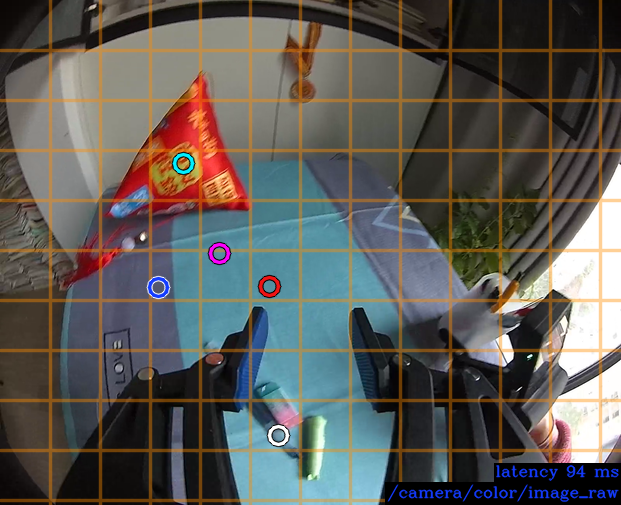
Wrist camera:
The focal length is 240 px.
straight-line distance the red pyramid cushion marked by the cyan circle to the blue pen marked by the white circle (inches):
12
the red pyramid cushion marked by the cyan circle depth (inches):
9
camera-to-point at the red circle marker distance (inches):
11
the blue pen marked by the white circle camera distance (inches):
7
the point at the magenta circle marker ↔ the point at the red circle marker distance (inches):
3
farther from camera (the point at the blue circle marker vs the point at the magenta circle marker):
point at the magenta circle marker
